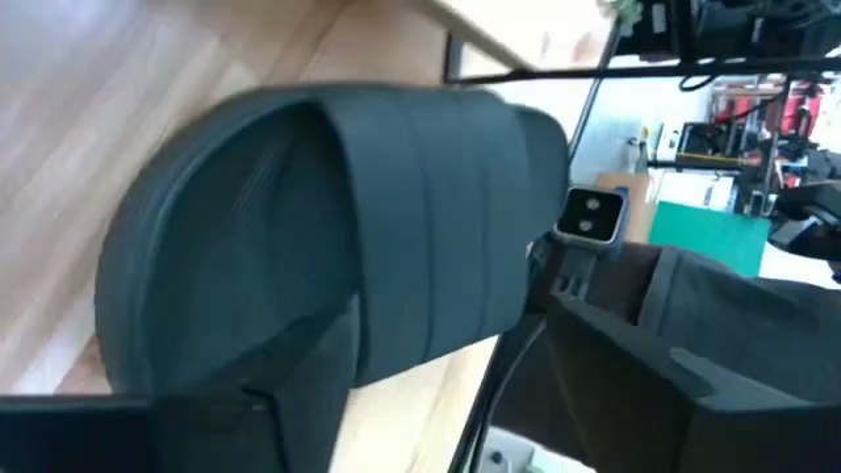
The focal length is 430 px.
Work out how the tool tip must move in its own frame to touch the black slide located at column 329, row 237.
Answer: Left: 3.9 centimeters; up: 1.1 centimeters; forward: 2.8 centimeters.
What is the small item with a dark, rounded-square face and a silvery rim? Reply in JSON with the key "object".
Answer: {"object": "smartwatch"}
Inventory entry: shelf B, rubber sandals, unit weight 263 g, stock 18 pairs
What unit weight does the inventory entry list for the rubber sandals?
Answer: The listed unit weight is 263 g.
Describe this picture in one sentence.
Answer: A dark slide sandal is seen close up above a light wood surface, with dark gripper parts along the bottom edge and a cluttered room in the background.
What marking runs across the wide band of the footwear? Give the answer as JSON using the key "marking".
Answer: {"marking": "parallel grooved lines"}
